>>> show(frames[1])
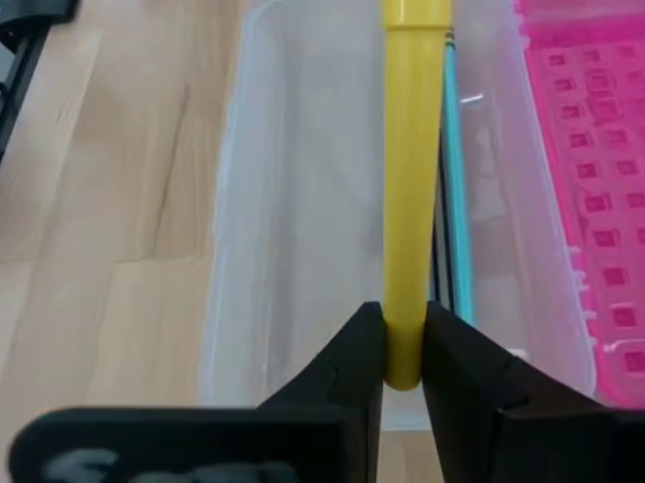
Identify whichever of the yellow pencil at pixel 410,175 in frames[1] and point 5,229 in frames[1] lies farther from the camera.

Point 5,229 in frames[1].

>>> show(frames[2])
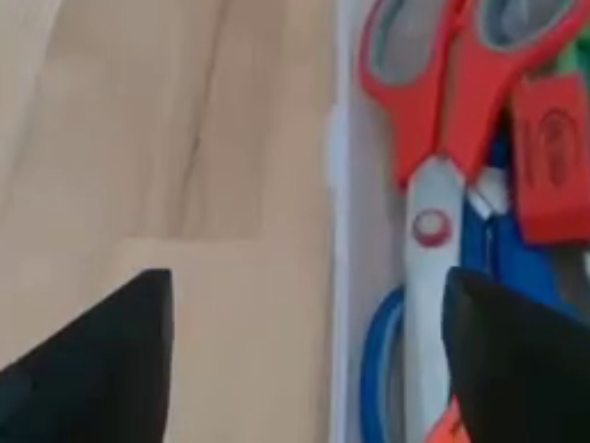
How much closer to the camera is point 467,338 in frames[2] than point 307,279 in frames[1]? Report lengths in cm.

9.9cm.

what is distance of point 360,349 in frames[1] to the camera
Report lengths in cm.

7.7cm.

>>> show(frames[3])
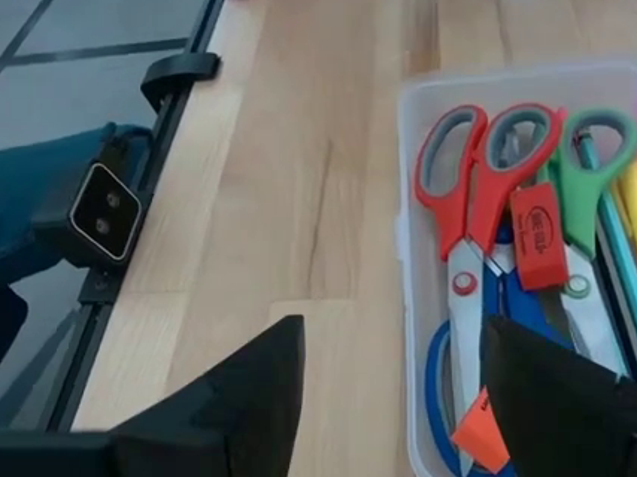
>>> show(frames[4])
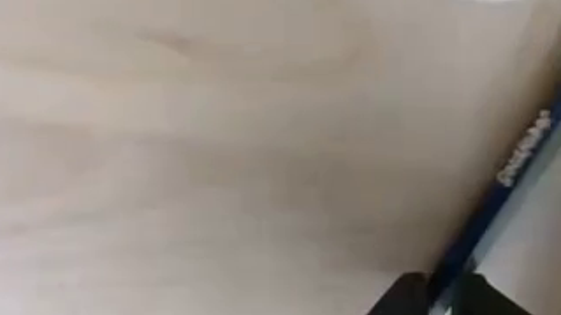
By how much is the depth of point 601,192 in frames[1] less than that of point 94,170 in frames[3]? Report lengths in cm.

8.3cm.

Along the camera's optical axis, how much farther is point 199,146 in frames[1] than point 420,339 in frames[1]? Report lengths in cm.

15.3cm.

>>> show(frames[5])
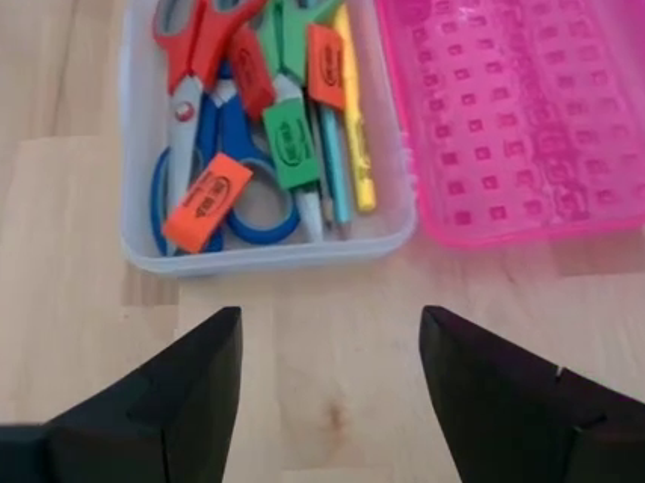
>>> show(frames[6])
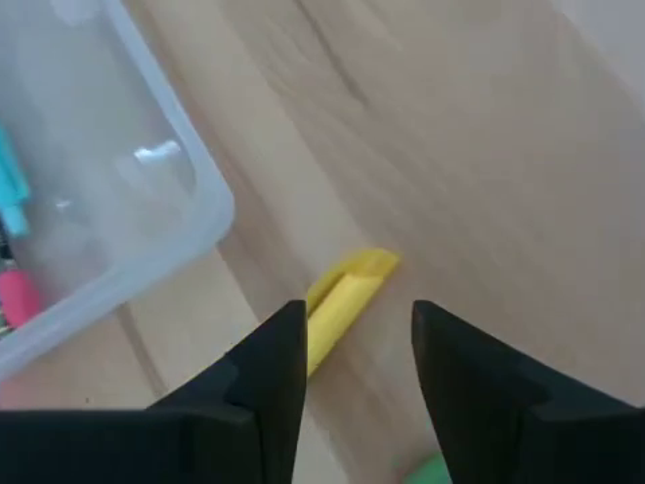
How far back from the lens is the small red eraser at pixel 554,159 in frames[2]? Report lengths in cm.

21.4cm.

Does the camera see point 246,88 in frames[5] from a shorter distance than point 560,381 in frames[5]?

No.

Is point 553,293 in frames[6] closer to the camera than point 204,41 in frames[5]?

Yes.

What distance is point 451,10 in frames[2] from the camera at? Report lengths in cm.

25.1cm.

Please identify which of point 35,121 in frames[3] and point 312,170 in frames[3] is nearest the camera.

Point 312,170 in frames[3].

